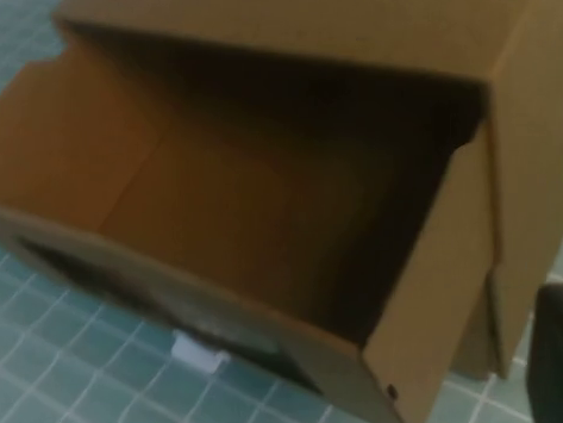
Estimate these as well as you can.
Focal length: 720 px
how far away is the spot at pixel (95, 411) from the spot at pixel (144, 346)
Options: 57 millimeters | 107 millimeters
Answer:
57 millimeters
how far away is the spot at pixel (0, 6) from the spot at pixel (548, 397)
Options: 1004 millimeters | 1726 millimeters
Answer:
1004 millimeters
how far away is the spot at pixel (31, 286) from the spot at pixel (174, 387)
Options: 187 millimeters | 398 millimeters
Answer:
187 millimeters
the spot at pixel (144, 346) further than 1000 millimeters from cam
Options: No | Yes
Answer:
No
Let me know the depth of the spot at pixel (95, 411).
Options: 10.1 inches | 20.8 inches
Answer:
20.8 inches
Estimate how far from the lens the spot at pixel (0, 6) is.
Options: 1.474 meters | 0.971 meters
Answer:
0.971 meters
